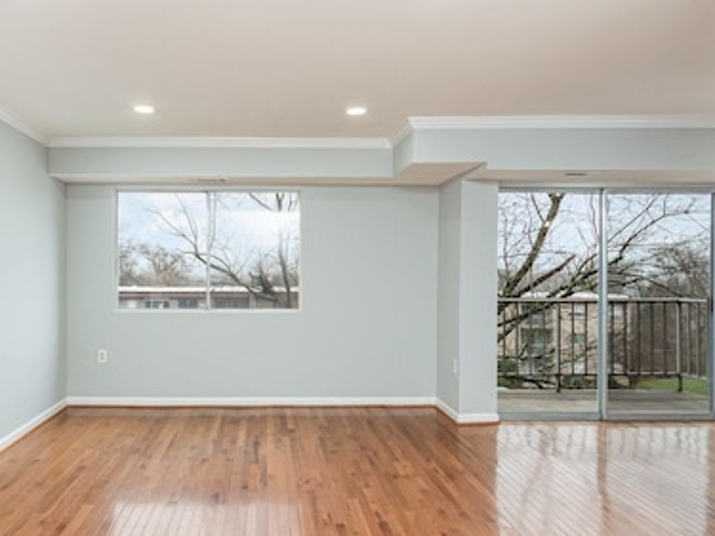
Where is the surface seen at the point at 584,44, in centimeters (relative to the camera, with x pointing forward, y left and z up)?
(284, -108, 110)

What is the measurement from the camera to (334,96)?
338 cm

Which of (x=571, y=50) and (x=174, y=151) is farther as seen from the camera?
(x=174, y=151)

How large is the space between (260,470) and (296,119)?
2.45 meters

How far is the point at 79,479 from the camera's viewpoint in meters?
2.97

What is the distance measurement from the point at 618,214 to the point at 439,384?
7.13 ft

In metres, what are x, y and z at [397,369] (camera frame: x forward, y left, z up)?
(5.10, -0.33, -0.95)

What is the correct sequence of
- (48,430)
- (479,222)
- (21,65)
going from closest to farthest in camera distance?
(21,65)
(48,430)
(479,222)

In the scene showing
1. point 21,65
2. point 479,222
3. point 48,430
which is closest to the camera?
point 21,65

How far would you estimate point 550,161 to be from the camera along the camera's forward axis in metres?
4.25

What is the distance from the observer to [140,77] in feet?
9.37

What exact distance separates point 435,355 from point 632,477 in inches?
74.4

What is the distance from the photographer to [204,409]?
4697 mm

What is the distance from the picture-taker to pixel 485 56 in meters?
2.87

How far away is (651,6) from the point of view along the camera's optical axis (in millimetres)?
2477

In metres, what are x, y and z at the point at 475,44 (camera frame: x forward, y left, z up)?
(2.71, -0.54, 1.08)

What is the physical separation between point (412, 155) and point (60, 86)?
2460 millimetres

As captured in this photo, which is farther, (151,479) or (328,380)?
(328,380)

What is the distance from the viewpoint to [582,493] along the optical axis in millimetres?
3310

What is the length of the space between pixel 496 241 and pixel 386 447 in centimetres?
197

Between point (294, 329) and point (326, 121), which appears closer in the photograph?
point (326, 121)

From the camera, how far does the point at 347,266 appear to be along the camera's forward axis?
502 centimetres

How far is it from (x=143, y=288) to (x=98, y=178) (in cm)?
111
